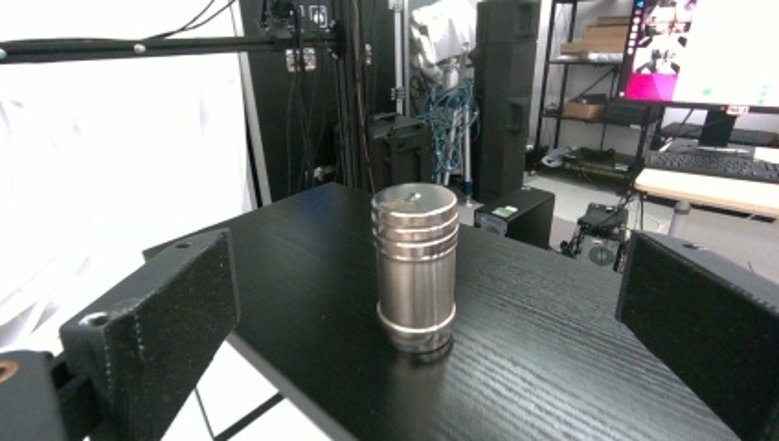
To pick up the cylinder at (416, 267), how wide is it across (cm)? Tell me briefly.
The cylinder at (416, 267) measures 3.8 centimetres across.
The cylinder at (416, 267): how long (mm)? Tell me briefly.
The overall length of the cylinder at (416, 267) works out to 87 millimetres.
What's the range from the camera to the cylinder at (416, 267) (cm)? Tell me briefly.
The cylinder at (416, 267) appears at a camera distance of 18.5 centimetres.
